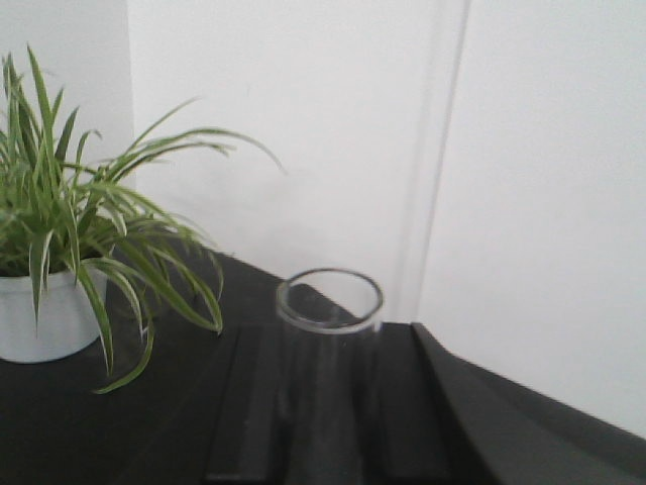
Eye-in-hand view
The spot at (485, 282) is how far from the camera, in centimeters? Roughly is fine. Roughly 71 centimeters.
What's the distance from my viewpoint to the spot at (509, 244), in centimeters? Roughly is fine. Roughly 68 centimeters from the viewpoint.
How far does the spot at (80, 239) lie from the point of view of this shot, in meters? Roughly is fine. 0.63 meters.
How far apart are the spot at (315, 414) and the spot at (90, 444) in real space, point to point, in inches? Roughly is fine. The distance is about 21 inches.
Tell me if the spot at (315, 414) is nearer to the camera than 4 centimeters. No
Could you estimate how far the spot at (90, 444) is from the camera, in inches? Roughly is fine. About 21 inches.
